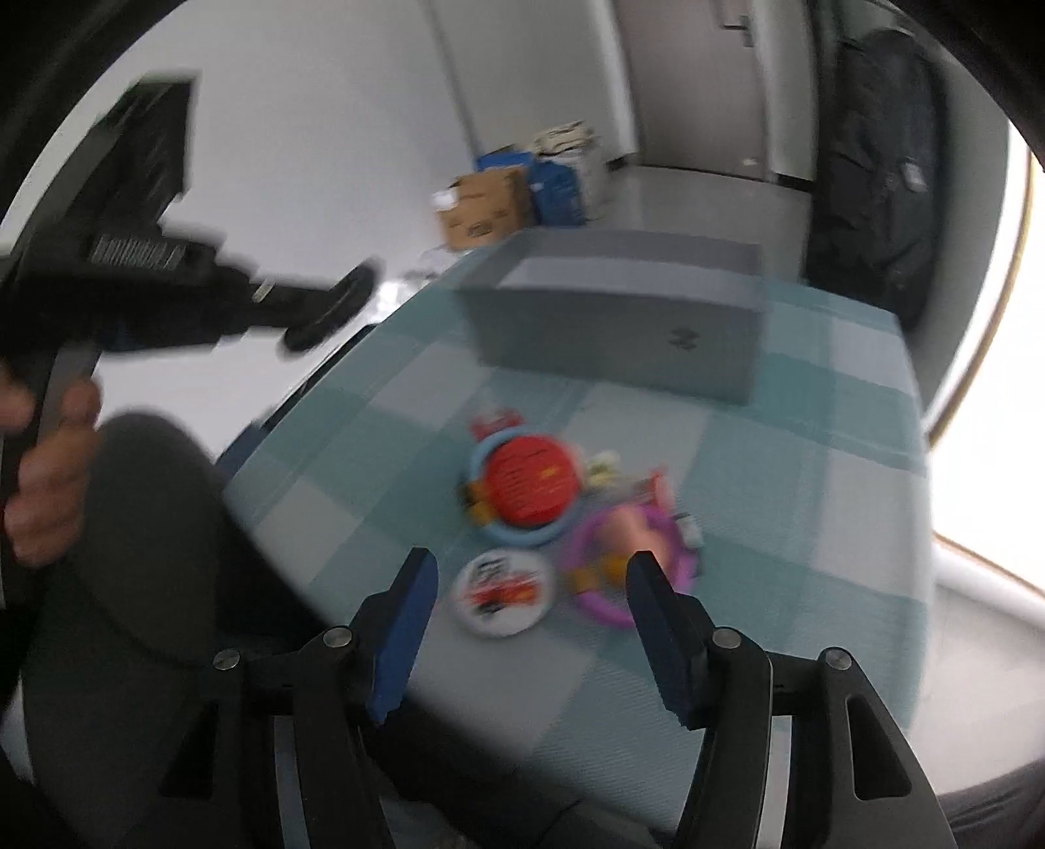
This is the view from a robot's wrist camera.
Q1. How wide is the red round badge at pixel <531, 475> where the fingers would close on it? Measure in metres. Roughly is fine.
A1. 0.04 metres.

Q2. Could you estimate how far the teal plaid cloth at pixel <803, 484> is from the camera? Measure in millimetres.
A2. 167 millimetres.

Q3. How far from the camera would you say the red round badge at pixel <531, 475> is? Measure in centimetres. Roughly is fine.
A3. 18 centimetres.

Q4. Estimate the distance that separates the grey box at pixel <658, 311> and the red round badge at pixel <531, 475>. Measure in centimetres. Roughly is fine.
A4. 10 centimetres.

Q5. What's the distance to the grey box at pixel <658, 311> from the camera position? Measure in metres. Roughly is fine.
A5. 0.19 metres.

